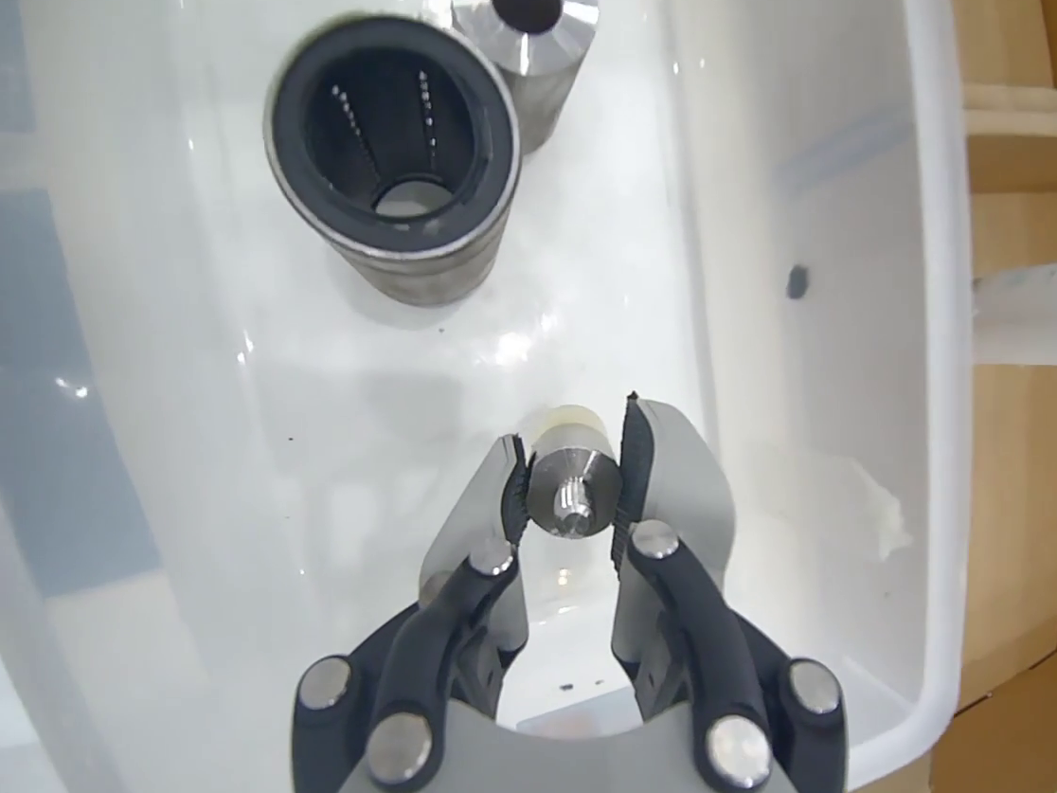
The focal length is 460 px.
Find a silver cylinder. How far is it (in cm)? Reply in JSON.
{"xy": [392, 137], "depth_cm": 12.2}
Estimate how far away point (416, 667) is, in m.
0.07
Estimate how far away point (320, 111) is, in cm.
9.3
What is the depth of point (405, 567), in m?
0.17
